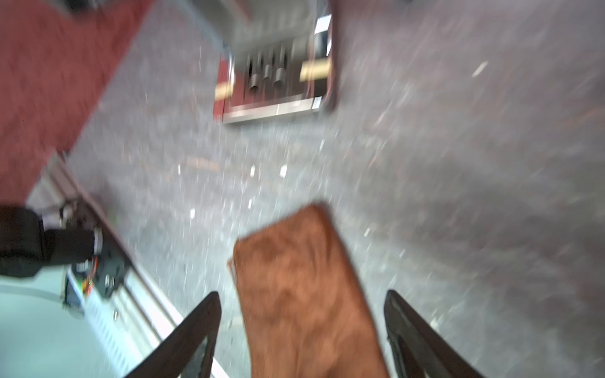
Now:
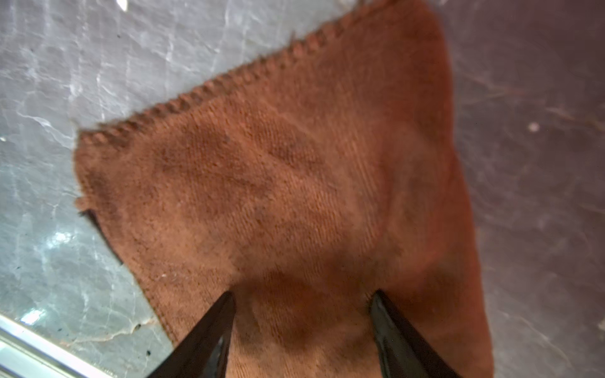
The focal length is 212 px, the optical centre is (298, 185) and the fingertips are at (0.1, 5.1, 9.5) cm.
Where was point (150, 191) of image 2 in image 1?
[251, 255]
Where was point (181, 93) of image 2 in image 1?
[262, 227]
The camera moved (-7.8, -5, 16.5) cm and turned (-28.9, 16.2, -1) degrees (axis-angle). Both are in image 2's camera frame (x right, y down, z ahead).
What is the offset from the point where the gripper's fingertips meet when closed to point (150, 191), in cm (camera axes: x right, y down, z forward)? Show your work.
Match in image 1: (251, 255)
Lens distortion: small, but non-square pixels can throw off triangulation
Depth ≈ 8.8 cm
Right of the camera = (x - centre x) * depth / focal length = (150 - 298) * 8.8 / 212 = -6.1 cm
Down from the camera = (y - centre y) * depth / focal length = (191 - 185) * 8.8 / 212 = 0.2 cm
Offset = (right, down, depth) - fingertips = (-6.1, 0.2, 8.8) - (0.1, 5.1, 9.5) = (-6.2, -4.9, -0.7) cm
Between the fingers? no
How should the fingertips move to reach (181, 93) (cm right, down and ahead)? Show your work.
Match in image 1: (262, 227)
Lens distortion: small, but non-square pixels can throw off triangulation
Depth ≈ 8.2 cm
Right of the camera ≈ -4.5 cm
Down from the camera ≈ -3.3 cm
Offset = (right, down, depth) - fingertips = (-4.5, -3.3, 8.2) - (0.1, 5.1, 9.5) = (-4.6, -8.4, -1.3) cm
Between the fingers? no
